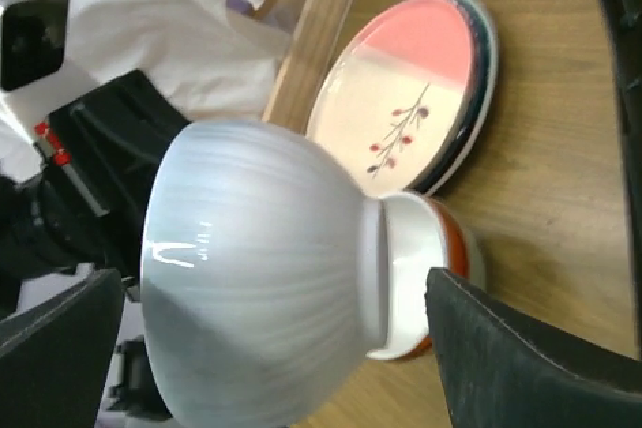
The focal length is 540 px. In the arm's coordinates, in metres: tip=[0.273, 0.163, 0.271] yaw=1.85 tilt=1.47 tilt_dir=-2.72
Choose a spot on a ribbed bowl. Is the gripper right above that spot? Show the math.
Ribbed bowl: at (265, 276)
Going straight down, the gripper lands at: (299, 287)
Gap right in the picture ≈ -0.002 m
Gap up in the picture ≈ 0.002 m
Picture right, in the arm's axes = (cos(yaw), sin(yaw)) = (cos(1.85), sin(1.85)) = (-0.276, 0.961)
Picture up, in the arm's axes = (-sin(yaw), cos(yaw)) = (-0.961, -0.276)
Move = gap right * picture right + gap up * picture up = -0.002 * (-0.276, 0.961) + 0.002 * (-0.961, -0.276) = (-0.001, -0.002) m
Target = tip + move = (0.273, 0.163) + (-0.001, -0.002) = (0.272, 0.161) m
Length of the move = sqrt((-0.001)^2 + (-0.002)^2) = 0.002 m
Lined up (within 0.02 m)? 0.002 < 0.02, so yes
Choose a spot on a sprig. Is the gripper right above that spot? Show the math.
Sprig: at (402, 134)
Going straight down, the gripper lands at: (299, 287)
Gap right in the picture ≈ -0.125 m (measured parallel to the ground, though from here the point appears right of the landing spot)
Gap up in the picture ≈ 0.225 m
Picture right, in the arm's axes = (cos(yaw), sin(yaw)) = (cos(1.85), sin(1.85)) = (-0.276, 0.961)
Picture up, in the arm's axes = (-sin(yaw), cos(yaw)) = (-0.961, -0.276)
Move = gap right * picture right + gap up * picture up = -0.125 * (-0.276, 0.961) + 0.225 * (-0.961, -0.276) = (-0.182, -0.182) m
Target = tip + move = (0.273, 0.163) + (-0.182, -0.182) = (0.091, -0.019) m
Length of the move = sqrt((-0.182)^2 + (-0.182)^2) = 0.257 m
Lined up (within 0.02 m)? 0.257 >= 0.02, so no
